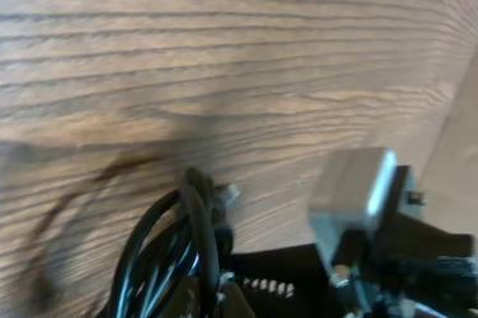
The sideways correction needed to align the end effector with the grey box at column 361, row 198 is 2.0 in to the right.
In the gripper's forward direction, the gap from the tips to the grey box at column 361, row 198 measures 1.9 in.
